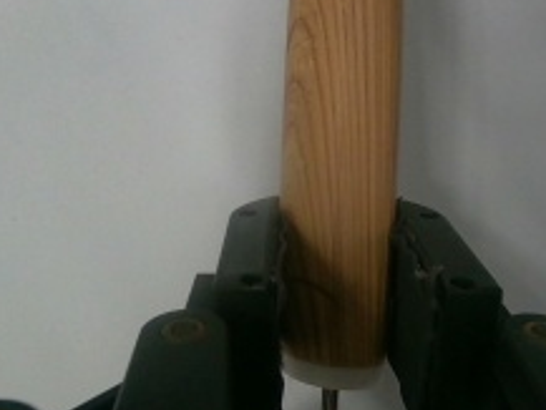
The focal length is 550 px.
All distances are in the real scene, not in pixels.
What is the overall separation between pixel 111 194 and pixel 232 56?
4.4 centimetres

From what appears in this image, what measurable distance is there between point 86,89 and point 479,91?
9.2 centimetres

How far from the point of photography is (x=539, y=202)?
0.119m

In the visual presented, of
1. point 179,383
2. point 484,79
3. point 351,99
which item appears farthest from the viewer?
point 484,79

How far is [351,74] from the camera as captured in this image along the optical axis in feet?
0.288

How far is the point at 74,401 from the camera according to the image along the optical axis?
137mm

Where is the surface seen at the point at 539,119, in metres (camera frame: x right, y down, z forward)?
(0.058, -0.019, 0.119)

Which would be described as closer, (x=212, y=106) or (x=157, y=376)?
(x=157, y=376)

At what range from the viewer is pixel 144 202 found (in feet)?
0.435

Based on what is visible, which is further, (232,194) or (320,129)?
(232,194)

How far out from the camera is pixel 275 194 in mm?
128

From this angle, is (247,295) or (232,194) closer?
(247,295)

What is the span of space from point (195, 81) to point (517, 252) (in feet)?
0.273

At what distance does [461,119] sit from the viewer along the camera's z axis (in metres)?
0.121

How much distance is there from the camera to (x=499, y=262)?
0.121m

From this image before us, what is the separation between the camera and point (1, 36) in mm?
137

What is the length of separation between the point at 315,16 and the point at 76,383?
0.106 metres

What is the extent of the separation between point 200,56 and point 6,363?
92 millimetres

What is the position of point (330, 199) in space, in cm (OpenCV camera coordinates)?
(0.9, -0.1, 9.0)

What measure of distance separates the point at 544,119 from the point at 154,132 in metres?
0.088

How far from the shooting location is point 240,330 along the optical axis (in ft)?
0.244

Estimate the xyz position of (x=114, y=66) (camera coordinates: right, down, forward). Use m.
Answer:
(-0.038, -0.033, 0.133)

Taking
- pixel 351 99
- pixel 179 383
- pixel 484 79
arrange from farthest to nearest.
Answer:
pixel 484 79, pixel 351 99, pixel 179 383
